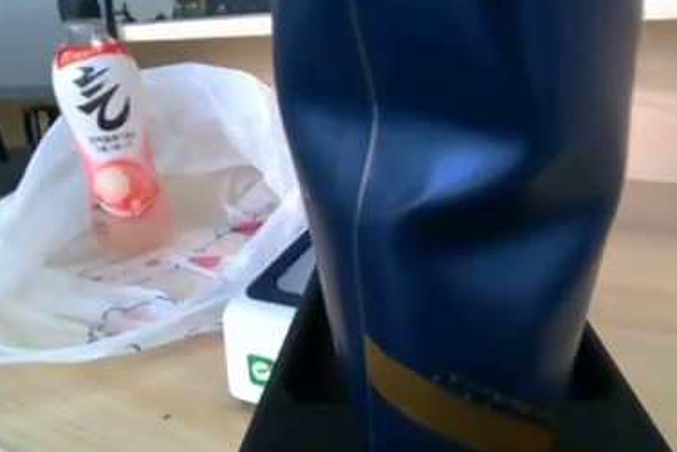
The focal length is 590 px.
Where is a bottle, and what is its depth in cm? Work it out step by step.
Location: (94, 67)
Endpoints: (72, 132), (144, 116)
Apparent size = sqrt((144 - 72)**2 + (132 - 116)**2) = 74 px
Real size ~ 5.9 cm
Depth = focal length * real size / apparent size = 590 * 5.9 / 74 = 47.0 cm
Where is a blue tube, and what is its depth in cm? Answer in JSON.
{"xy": [484, 181], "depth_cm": 5.2}
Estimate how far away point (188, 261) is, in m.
0.505
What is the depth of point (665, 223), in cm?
49.5
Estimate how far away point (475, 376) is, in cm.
6.2
